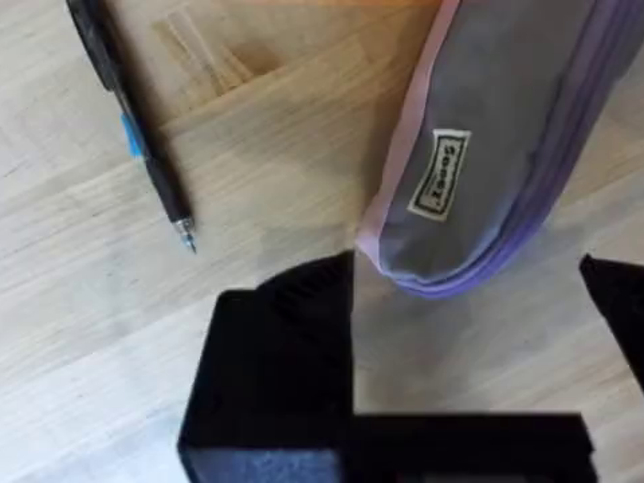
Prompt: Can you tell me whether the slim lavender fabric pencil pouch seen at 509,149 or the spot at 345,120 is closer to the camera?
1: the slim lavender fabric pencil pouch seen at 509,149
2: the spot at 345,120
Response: 1

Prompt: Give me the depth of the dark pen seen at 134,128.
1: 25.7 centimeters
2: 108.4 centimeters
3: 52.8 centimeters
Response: 1

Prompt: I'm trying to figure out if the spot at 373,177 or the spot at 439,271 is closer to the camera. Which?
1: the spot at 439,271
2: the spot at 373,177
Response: 1

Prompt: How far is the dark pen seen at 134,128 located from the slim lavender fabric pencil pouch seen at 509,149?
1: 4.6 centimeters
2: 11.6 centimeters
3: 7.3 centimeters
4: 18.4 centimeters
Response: 4

